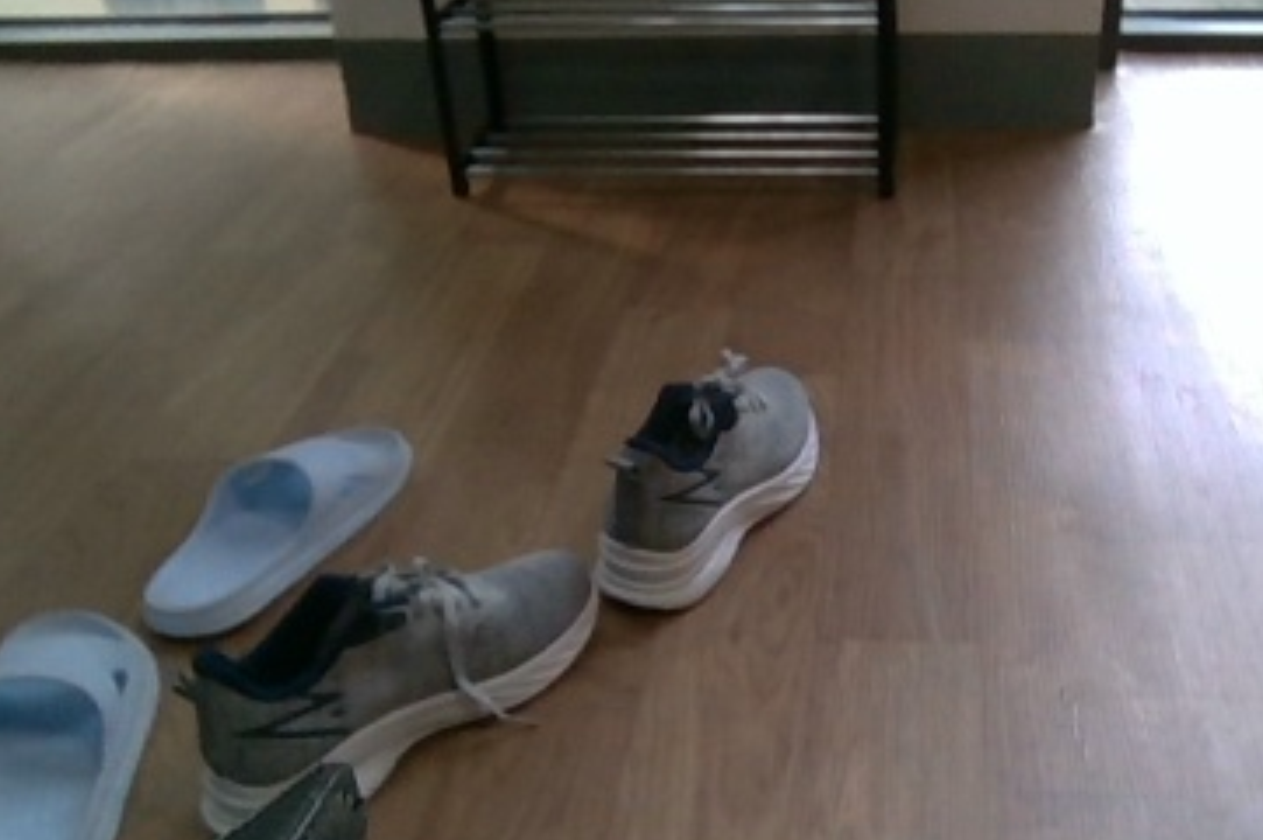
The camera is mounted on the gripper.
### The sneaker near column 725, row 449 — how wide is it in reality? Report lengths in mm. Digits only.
99

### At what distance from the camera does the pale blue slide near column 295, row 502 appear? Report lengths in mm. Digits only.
964

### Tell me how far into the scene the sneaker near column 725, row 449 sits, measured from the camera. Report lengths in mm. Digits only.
925

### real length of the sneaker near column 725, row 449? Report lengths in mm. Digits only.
199

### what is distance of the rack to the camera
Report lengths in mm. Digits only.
1642

